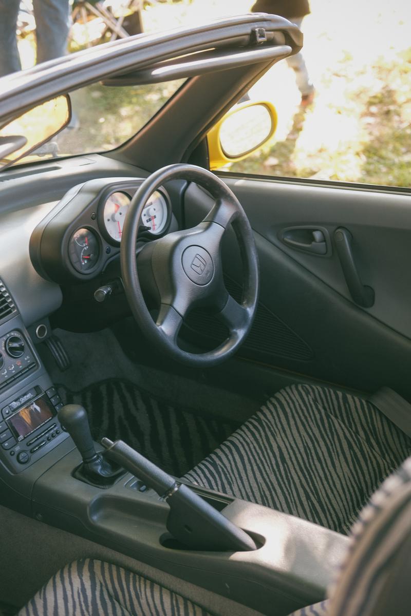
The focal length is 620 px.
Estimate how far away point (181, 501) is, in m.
1.14
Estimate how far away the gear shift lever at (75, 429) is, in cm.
135.5
